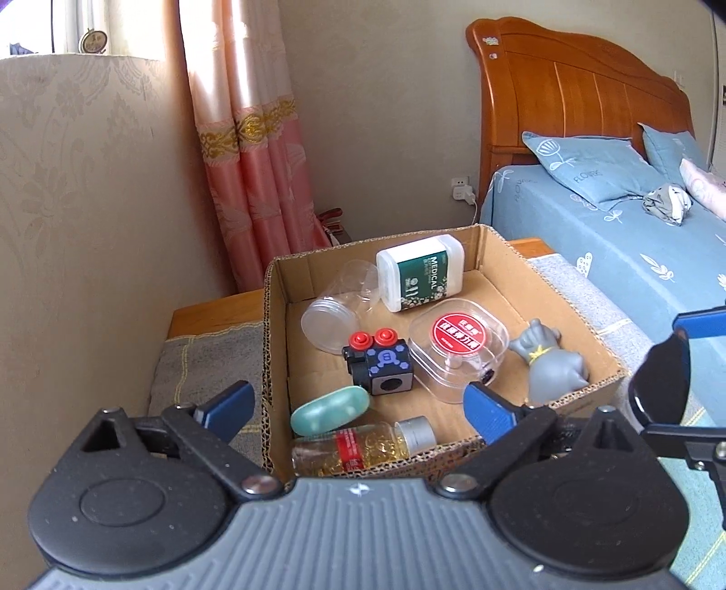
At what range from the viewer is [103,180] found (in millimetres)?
258

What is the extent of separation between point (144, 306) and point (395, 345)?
0.285 m

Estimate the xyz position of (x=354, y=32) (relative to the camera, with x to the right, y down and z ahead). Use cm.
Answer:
(-1.5, -97.8, 92.9)

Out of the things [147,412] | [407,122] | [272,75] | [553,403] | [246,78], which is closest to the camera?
[553,403]

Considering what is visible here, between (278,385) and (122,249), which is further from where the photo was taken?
(122,249)

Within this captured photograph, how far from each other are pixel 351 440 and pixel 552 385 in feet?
0.506

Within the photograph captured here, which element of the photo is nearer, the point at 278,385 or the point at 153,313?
the point at 278,385

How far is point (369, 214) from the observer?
139.0cm

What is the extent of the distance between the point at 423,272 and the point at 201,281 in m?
0.402

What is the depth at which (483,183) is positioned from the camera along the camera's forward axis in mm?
1251

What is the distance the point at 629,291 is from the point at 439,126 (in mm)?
954

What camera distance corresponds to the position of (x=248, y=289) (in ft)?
2.248

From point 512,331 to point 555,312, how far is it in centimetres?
5.7

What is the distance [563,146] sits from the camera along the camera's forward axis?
100.8cm

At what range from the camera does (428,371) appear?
0.259 meters

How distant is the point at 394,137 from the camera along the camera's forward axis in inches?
47.51

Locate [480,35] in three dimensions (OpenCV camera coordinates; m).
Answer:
(0.456, -1.011, 0.907)

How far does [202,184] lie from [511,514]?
71.3 centimetres

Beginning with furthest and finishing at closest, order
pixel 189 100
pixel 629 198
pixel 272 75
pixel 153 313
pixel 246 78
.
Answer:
pixel 629 198 → pixel 272 75 → pixel 189 100 → pixel 246 78 → pixel 153 313

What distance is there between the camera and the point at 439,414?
258 mm

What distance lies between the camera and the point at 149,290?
35.1cm

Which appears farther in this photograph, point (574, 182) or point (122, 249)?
point (574, 182)

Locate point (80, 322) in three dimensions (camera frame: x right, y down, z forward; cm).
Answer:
(-23.1, 1.5, 21.1)
